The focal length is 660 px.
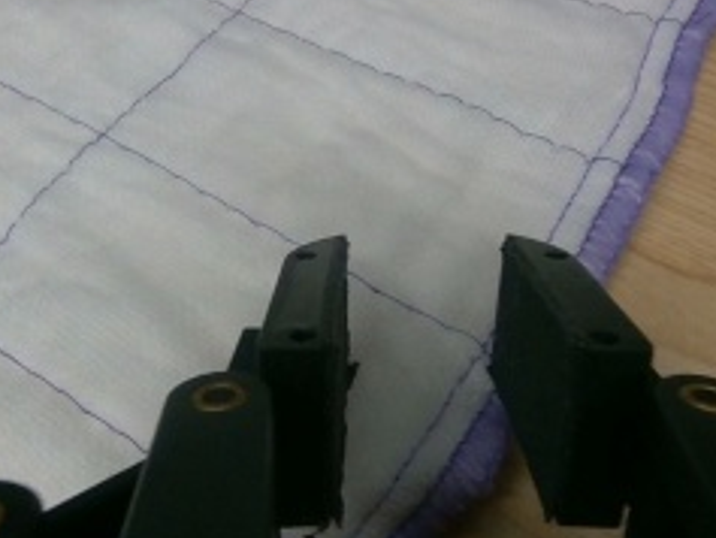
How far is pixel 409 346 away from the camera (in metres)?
0.114

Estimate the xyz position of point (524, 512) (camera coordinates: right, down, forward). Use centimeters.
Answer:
(2.5, 3.7, 10.0)

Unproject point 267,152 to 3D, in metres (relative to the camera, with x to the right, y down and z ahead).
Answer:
(-0.019, -0.024, 0.136)

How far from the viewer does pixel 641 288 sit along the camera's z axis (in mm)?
118

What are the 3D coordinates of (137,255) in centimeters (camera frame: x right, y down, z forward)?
(-4.2, -0.3, 12.5)

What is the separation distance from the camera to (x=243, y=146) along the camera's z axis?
0.449 ft

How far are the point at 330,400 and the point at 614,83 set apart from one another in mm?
106

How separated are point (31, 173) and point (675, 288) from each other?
0.128m

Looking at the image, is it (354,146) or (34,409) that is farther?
(354,146)

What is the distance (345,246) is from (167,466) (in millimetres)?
47

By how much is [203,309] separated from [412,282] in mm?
38

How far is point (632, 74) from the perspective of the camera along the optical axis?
0.470ft

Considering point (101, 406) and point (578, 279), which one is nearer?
point (578, 279)

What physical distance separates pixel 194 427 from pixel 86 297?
67mm

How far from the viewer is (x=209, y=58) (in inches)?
5.92

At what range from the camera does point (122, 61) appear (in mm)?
152

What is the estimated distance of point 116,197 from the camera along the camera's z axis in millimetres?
132

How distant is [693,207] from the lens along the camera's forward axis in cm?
12.6

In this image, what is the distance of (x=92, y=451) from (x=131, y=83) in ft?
0.273

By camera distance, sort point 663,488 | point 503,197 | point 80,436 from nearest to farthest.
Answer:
point 663,488, point 80,436, point 503,197

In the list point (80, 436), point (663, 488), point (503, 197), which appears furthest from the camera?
point (503, 197)

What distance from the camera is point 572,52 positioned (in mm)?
147
